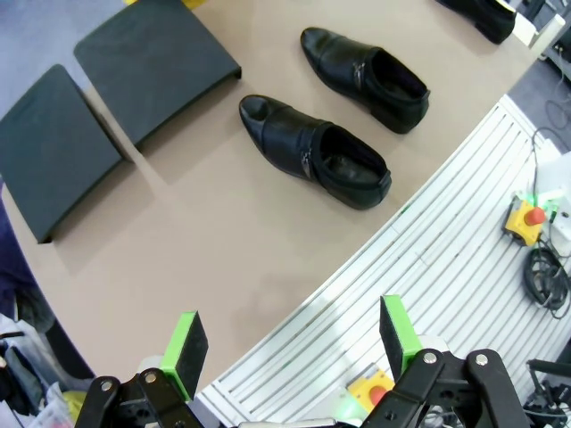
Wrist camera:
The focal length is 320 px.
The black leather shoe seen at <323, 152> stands 0.09 meters high.
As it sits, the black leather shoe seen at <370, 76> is 0.10 meters tall.
